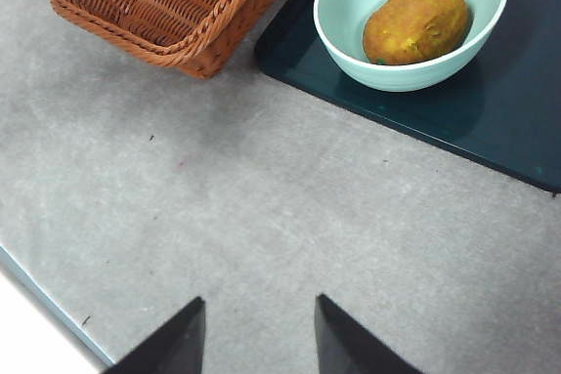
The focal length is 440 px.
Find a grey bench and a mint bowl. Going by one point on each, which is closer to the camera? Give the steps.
Grey bench: at (232, 226), depth ≈ 32.6 cm
Mint bowl: at (406, 72), depth ≈ 27.0 cm
Depths: 27.0 < 32.6
Closer to the camera: mint bowl
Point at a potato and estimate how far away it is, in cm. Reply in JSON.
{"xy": [416, 22], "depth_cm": 28.8}
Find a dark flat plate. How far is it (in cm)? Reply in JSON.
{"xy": [485, 118], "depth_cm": 29.8}
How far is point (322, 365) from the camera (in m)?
0.112
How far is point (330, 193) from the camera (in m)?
0.313
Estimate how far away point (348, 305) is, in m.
0.280
